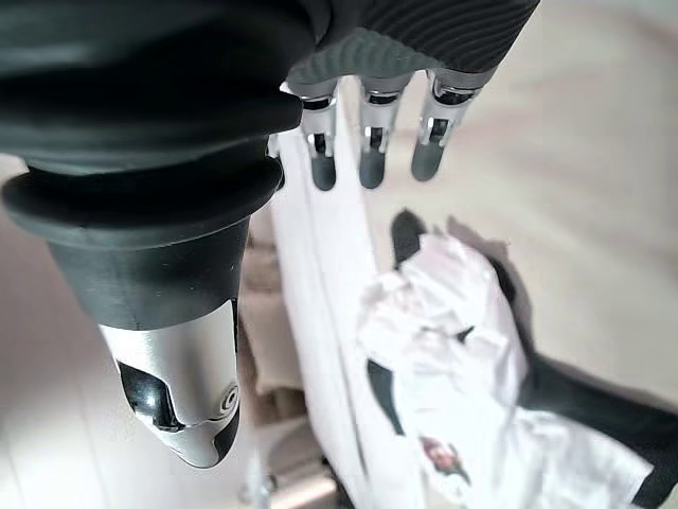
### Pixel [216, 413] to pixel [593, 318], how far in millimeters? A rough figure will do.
A straight line from pixel [216, 413] to pixel [593, 318] would be 354 millimeters long.

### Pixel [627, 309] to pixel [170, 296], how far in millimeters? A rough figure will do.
A straight line from pixel [627, 309] to pixel [170, 296] would be 377 millimeters long.

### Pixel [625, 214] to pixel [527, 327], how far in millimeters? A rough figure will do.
A straight line from pixel [625, 214] to pixel [527, 327] would be 134 millimeters long.

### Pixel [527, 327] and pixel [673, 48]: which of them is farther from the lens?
Depth comparison of pixel [527, 327] and pixel [673, 48]: the farther is pixel [527, 327].

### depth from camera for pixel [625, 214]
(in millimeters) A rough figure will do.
The depth at pixel [625, 214] is 283 millimeters.

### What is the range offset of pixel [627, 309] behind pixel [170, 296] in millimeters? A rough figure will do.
Depth-wise, pixel [627, 309] exceeds pixel [170, 296] by 230 millimeters.

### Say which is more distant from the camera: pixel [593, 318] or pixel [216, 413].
From the camera's viewpoint, the farther of pixel [593, 318] and pixel [216, 413] is pixel [593, 318].

